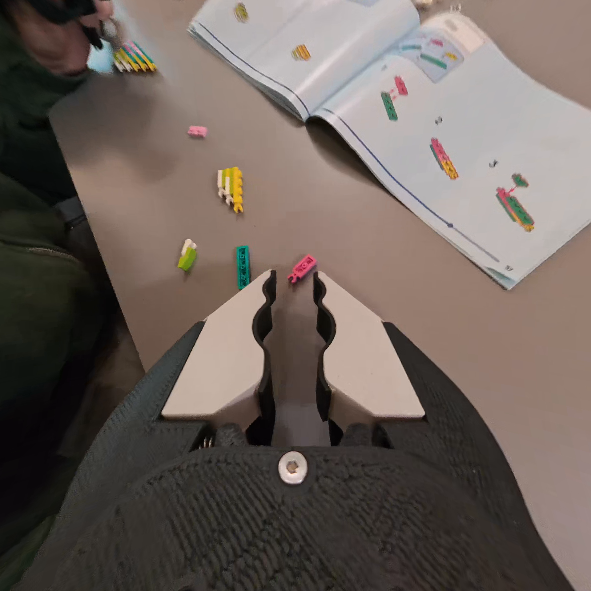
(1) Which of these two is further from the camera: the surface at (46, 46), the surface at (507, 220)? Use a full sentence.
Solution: Of the two, the surface at (46, 46) and the surface at (507, 220), the farther is the surface at (46, 46).
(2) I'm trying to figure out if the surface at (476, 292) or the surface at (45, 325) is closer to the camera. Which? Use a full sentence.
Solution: The surface at (476, 292) and the surface at (45, 325) differ in depth, and the closer of them is the surface at (476, 292).
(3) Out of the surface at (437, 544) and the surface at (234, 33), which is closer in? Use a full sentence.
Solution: Of the surface at (234, 33) and the surface at (437, 544), the one nearer the lens is the surface at (437, 544).
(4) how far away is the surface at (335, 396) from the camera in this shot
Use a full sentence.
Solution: The estimated depth of the surface at (335, 396) from the camera is 6.9 centimeters.
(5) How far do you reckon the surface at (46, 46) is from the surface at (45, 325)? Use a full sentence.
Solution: From the surface at (46, 46) to the surface at (45, 325) it is 26.0 centimeters.
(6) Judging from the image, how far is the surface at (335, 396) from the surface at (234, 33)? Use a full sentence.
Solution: A straight line from the surface at (335, 396) to the surface at (234, 33) would be 33.8 centimeters long.
